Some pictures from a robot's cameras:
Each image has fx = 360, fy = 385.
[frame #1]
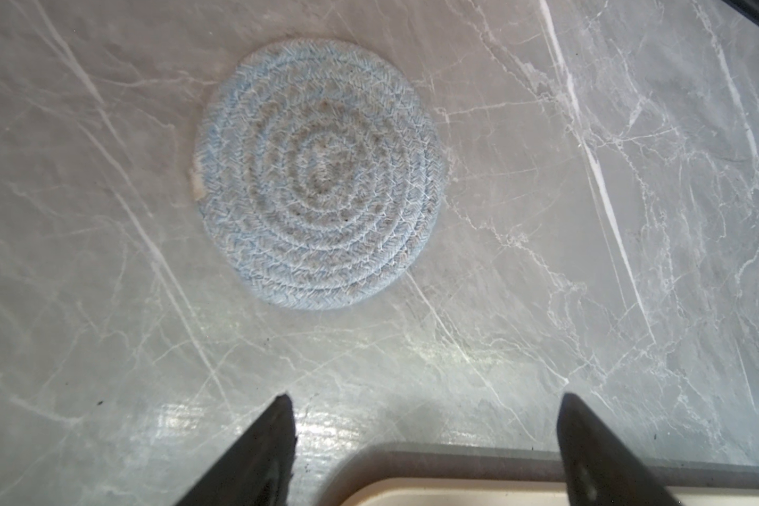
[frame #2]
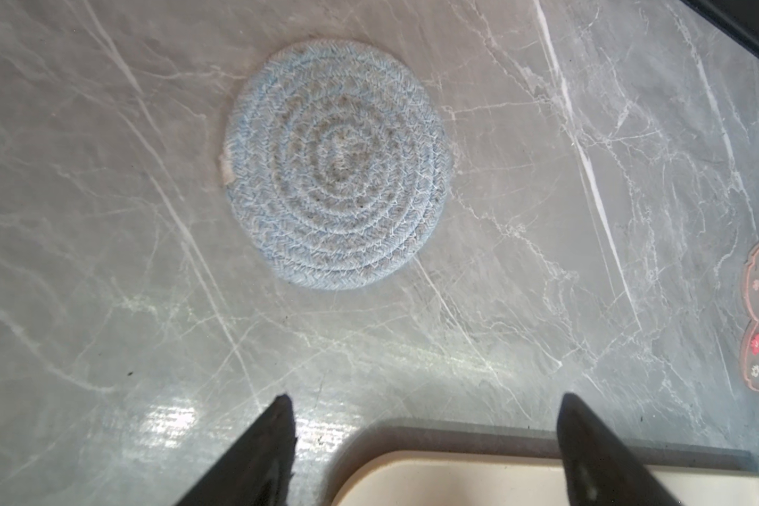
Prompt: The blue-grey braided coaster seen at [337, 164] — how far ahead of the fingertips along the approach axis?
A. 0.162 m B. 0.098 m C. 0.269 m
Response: B

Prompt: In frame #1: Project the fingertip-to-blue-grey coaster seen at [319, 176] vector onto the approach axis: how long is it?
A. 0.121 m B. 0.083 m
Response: B

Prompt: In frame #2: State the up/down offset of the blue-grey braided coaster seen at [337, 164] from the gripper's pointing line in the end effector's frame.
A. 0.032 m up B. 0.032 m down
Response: A

